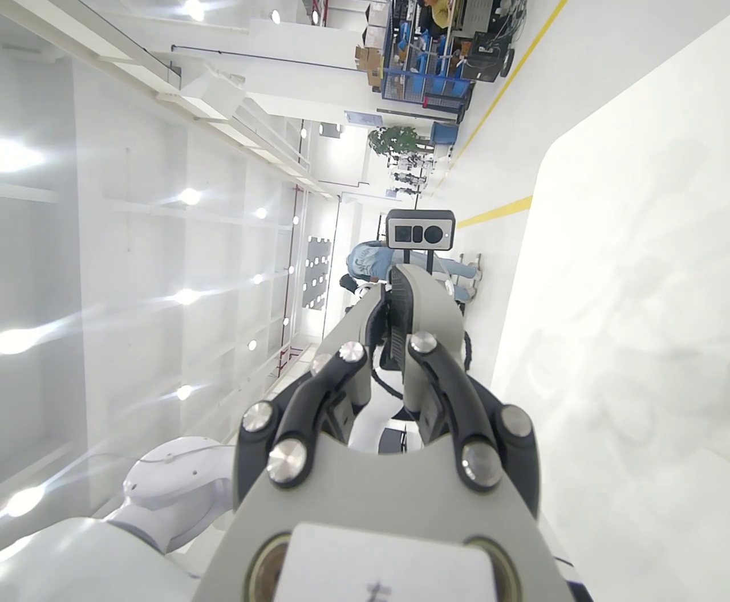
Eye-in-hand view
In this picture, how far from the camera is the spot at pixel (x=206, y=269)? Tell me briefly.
Roughly 4.78 m from the viewpoint.
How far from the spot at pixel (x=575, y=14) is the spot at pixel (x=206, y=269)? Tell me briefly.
Somewhere around 5.81 m.
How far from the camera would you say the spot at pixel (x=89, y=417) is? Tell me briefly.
Somewhere near 3.30 m.
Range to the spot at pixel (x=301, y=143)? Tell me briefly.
About 7.00 m from the camera.
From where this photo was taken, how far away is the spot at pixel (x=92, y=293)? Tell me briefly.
Looks like 3.27 m.
